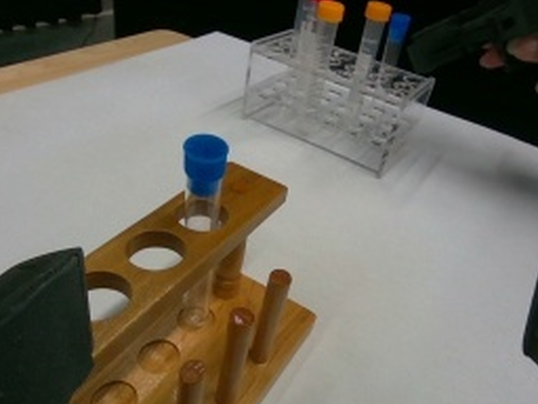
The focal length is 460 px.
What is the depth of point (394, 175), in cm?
41.6
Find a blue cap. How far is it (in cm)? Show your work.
Position in the image: (204, 146)
Opposite edges: (205, 135), (205, 194)
Span in pixels = 194 − 135 = 59 px
Actual span ≈ 2.2 cm
Depth = focal length × actual span / span in pixels = 460 × 2.2 / 59 = 17.2 cm
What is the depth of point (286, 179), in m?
0.384
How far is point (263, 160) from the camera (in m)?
0.403
